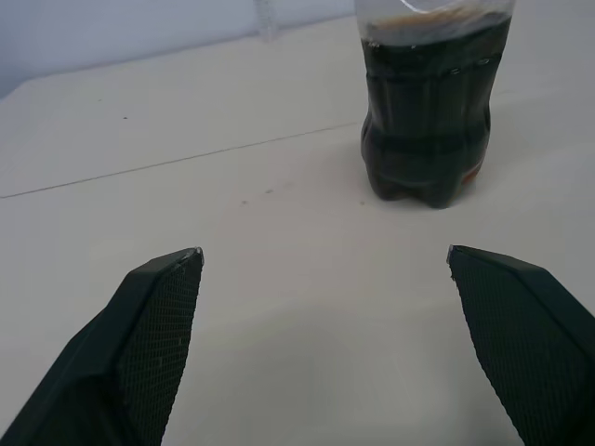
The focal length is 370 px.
Estimate the depth separation of the point at x=243, y=193 relative to the bottle @ x=429, y=111. Give it in centimetres. Roughly is fine. Leave out the unit. Answer: 6
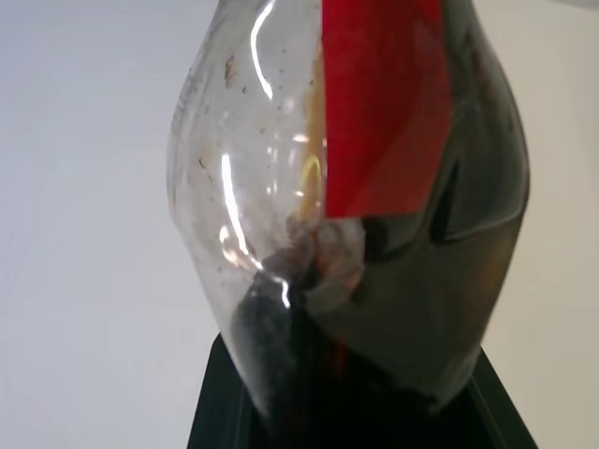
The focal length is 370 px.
Estimate the depth separation of the point at x=385, y=292 relative to the point at x=293, y=338. Give it in centimetres. Roughly is fine. Leave out the unit. Answer: 3
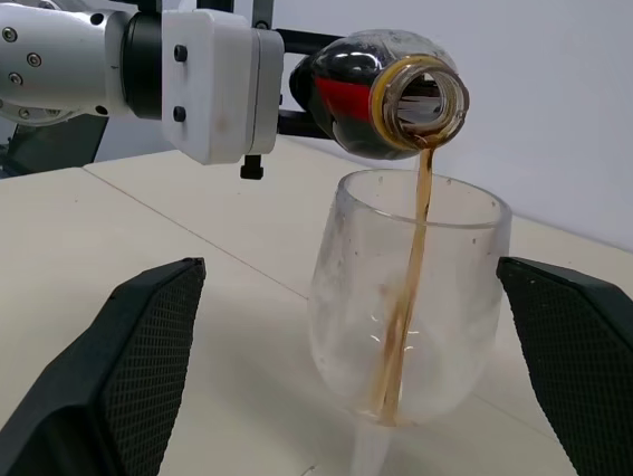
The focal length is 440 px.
Estimate the depth separation of the point at x=267, y=463 relative to the point at x=305, y=120. Give it in centimetres. Roughly is fine. Leave out the unit. Answer: 5
